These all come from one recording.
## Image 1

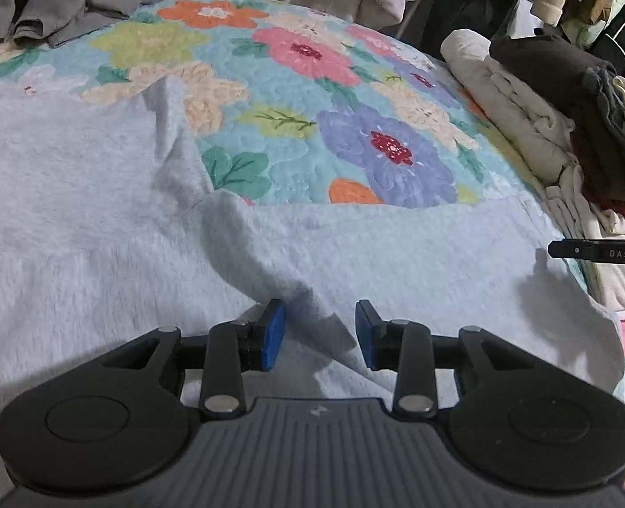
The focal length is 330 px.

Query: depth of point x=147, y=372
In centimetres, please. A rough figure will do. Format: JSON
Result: {"value_cm": 7}
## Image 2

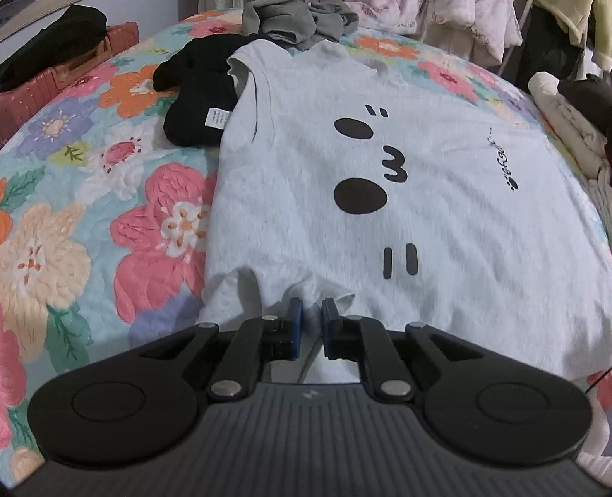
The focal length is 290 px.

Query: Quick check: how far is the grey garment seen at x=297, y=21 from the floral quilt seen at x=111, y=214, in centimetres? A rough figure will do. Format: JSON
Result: {"value_cm": 54}
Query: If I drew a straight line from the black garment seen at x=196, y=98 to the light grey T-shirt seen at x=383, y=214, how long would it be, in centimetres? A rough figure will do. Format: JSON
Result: {"value_cm": 23}
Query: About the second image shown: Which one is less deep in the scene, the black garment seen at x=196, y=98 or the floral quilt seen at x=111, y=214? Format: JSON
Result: {"value": "floral quilt"}
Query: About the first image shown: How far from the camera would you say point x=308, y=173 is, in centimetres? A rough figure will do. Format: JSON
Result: {"value_cm": 24}
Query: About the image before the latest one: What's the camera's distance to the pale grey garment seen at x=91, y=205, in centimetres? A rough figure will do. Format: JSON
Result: {"value_cm": 15}
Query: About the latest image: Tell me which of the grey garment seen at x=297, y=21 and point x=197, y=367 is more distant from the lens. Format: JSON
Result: {"value": "grey garment seen at x=297, y=21"}
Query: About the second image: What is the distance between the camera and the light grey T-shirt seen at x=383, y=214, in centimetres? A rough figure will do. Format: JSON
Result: {"value_cm": 26}
